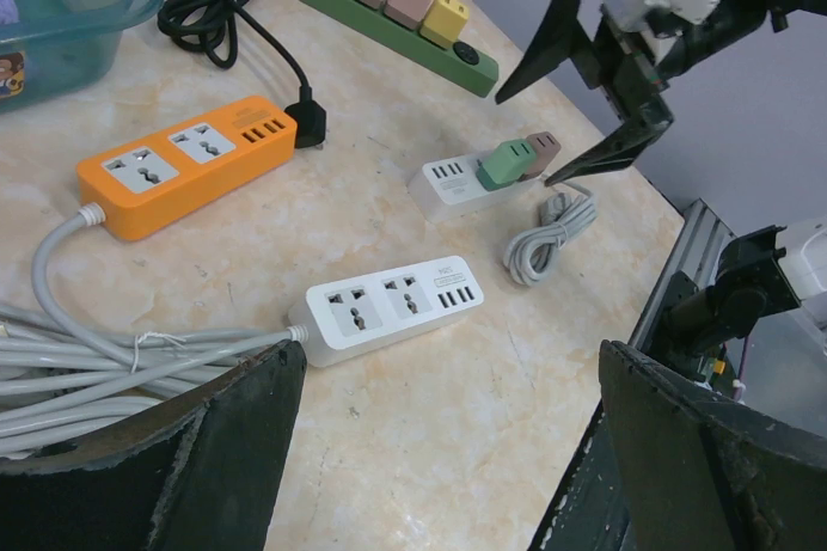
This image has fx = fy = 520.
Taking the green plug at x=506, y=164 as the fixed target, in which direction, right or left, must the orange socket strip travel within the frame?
right
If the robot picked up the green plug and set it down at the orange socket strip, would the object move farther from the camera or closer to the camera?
closer
